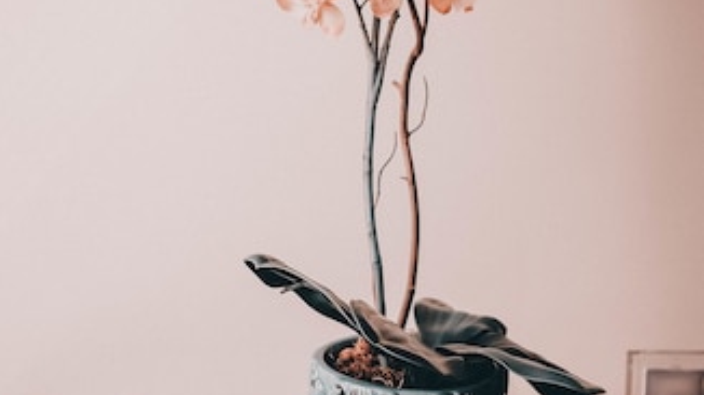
1. Based on this photo, what's the distance between the pot rim near (x=474, y=380) and the potted orchid plant near (x=394, y=18)? (Unit: m) Roughly is fine. Number only.
0.2
2. quick q: the pot rim near (x=474, y=380) under 3 metres from the cam? Answer yes or no.
Yes.
3. Can you see whether the potted orchid plant near (x=394, y=18) or the spot at pixel (x=109, y=214) is farther from the camera?
spot at pixel (x=109, y=214)
4. How far is the spot at pixel (x=109, y=214) located from the green leaf near (x=502, y=352)? (Unit: m) Roughly is fine. Number only.
0.3
